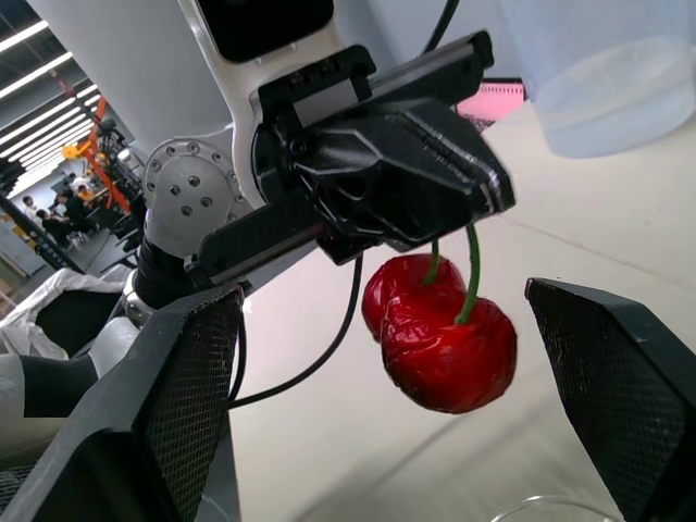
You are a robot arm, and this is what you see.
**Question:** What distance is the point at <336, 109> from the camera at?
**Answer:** The point at <336, 109> sits about 13.5 centimetres away.

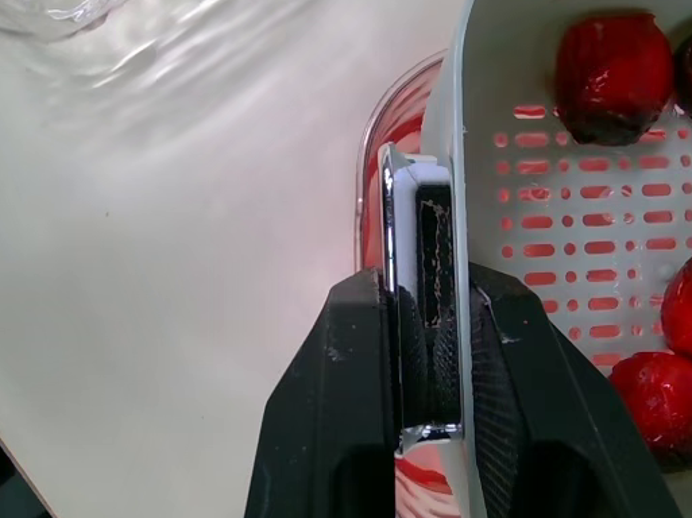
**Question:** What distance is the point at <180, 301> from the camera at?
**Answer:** The point at <180, 301> sits about 20.6 centimetres away.

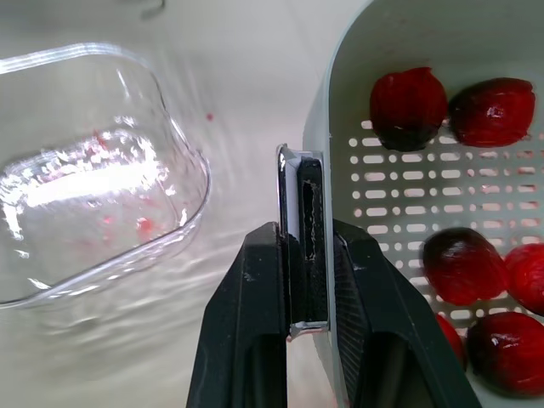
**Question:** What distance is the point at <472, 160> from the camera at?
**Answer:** The point at <472, 160> sits about 13.8 centimetres away.

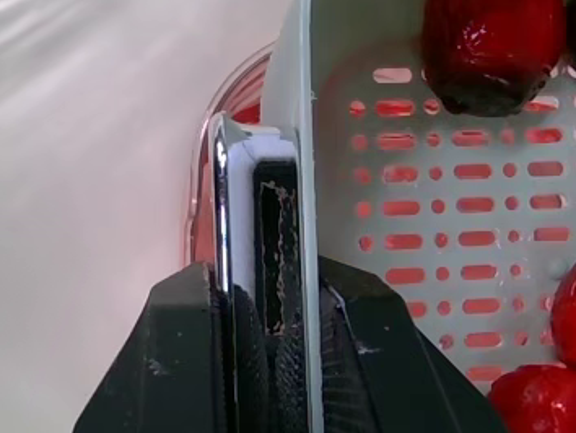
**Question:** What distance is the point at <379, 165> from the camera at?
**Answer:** The point at <379, 165> sits about 14.3 centimetres away.

